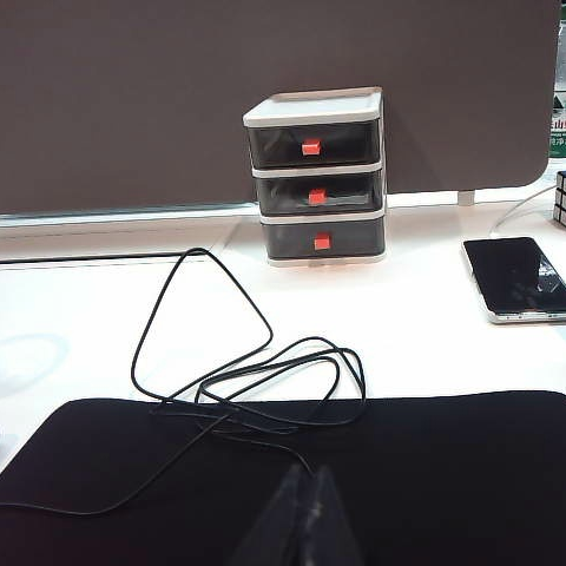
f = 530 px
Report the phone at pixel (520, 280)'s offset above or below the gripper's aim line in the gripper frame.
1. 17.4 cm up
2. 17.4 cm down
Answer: 2. 17.4 cm down
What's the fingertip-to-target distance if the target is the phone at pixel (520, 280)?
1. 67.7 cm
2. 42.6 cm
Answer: 2. 42.6 cm
